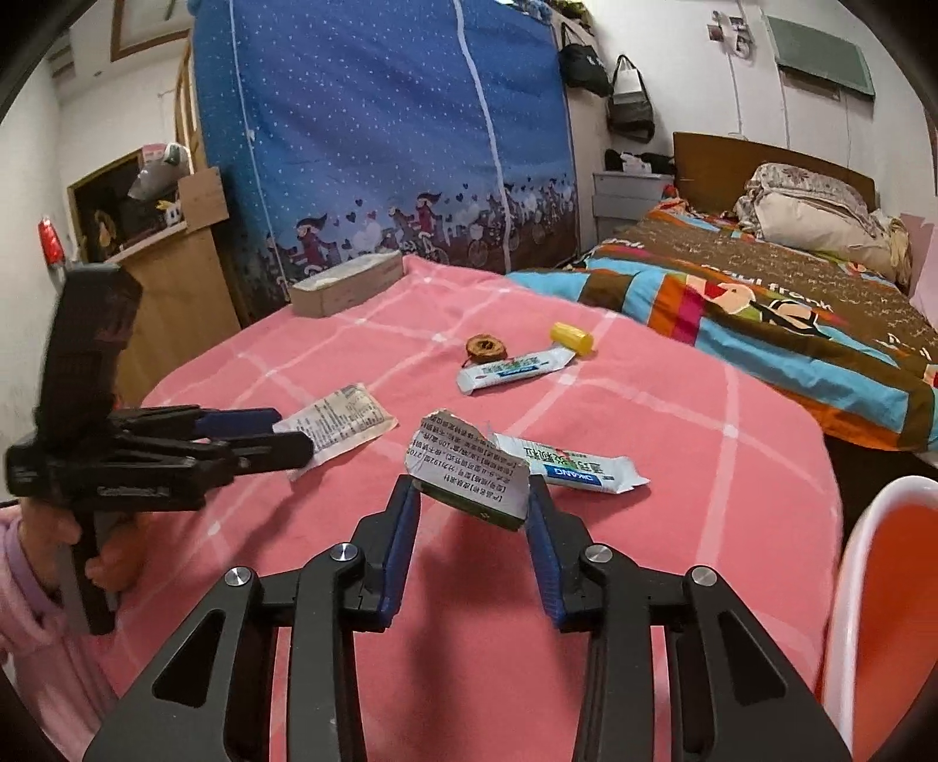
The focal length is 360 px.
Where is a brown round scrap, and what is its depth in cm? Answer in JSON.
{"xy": [485, 347], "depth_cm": 24.5}
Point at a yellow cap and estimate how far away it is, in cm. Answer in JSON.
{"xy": [572, 339], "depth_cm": 22.8}
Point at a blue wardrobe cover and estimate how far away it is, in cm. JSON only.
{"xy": [381, 147], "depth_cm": 75.8}
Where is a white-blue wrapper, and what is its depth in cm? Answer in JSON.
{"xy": [587, 472], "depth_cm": 13.7}
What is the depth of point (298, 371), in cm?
26.8
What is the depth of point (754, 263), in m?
0.797
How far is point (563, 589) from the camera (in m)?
0.067
